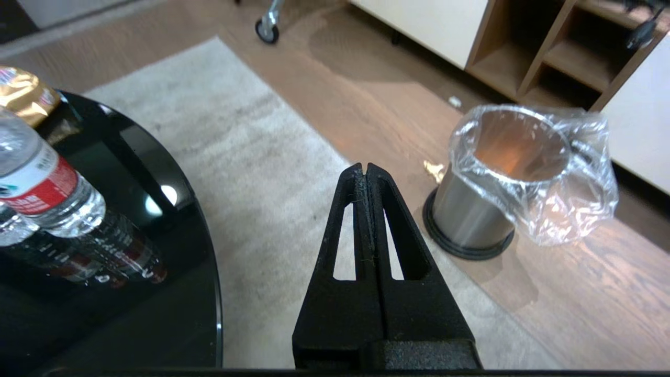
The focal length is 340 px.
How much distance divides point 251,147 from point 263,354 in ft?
1.979

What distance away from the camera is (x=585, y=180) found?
59.5 centimetres

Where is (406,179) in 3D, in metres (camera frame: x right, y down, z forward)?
(0.206, -0.045, 0.988)

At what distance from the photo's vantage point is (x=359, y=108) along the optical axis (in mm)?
1152

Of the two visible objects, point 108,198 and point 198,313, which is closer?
point 198,313

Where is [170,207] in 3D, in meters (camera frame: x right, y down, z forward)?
(-0.196, 0.014, 0.406)

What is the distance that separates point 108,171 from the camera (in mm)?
441

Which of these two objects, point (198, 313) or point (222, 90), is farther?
point (222, 90)

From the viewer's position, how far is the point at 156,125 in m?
1.122

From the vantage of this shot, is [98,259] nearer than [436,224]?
Yes

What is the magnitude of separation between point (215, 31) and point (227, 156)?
2.338 ft

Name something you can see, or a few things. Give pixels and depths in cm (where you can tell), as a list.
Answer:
- trash bin [502,178]: 58.7 cm
- black round table [104,272]: 36.2 cm
- water bottle [41,194]

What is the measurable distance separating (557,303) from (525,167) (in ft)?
1.073

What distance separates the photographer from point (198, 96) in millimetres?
1197

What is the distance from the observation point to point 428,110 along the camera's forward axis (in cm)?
114.5

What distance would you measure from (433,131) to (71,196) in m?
0.971

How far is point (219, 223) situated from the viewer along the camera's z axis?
0.910 metres

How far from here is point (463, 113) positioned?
1.130 meters
